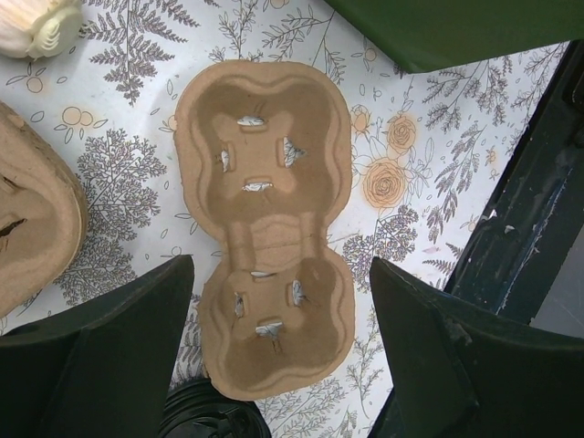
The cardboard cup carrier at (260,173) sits 10.0 in from the camera.
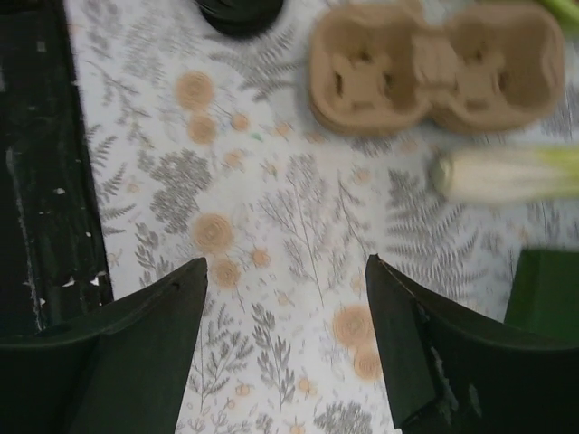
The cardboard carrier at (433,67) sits 11.6 in from the camera.
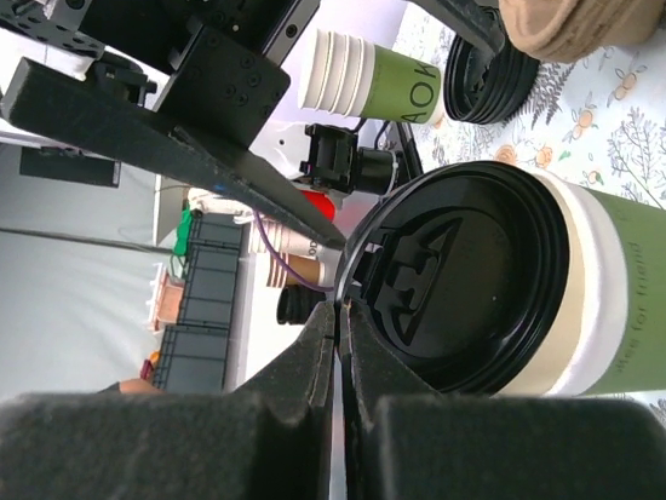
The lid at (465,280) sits 6.6 in from the camera.
